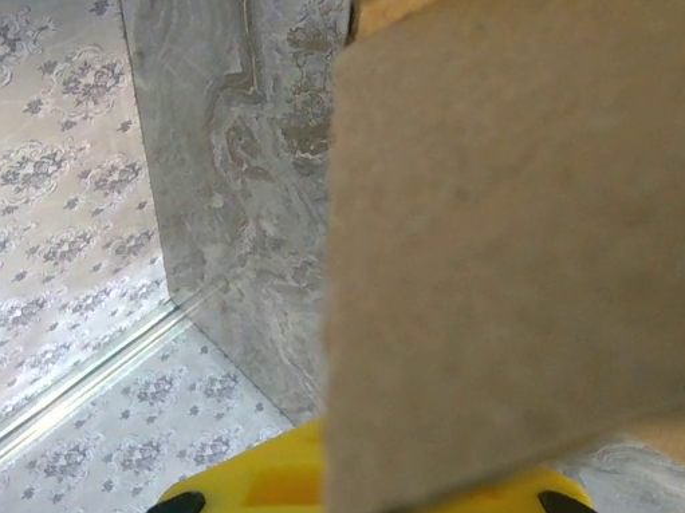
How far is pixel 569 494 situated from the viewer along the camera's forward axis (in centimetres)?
6.2

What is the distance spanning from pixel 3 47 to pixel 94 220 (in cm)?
21.0

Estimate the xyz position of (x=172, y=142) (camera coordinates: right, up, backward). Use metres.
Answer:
(-0.146, 0.098, -0.451)

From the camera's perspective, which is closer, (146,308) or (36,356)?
(36,356)

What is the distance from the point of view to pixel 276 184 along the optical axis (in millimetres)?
371

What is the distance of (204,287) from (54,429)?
27.8cm

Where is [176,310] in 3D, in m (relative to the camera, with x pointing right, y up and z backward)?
(-0.239, -0.077, -0.768)

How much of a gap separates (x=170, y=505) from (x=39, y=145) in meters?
0.424

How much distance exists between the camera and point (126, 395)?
720mm

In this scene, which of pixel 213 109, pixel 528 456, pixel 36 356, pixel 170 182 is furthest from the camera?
pixel 36 356

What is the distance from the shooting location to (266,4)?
0.271m

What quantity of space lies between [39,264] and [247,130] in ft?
0.931

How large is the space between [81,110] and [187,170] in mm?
94

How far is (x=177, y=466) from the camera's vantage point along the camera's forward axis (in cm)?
68.7

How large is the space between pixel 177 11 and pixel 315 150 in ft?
0.421

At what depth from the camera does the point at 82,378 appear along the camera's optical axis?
0.700m

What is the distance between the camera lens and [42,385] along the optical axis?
2.173ft

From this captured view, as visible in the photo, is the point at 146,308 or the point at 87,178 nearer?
the point at 87,178

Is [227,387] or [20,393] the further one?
[227,387]

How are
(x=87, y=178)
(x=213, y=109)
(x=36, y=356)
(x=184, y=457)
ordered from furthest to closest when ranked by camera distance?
(x=184, y=457) > (x=36, y=356) > (x=87, y=178) > (x=213, y=109)

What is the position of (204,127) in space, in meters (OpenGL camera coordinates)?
(-0.104, 0.097, -0.395)

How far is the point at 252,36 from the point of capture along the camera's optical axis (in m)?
0.294

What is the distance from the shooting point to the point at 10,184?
0.417 meters
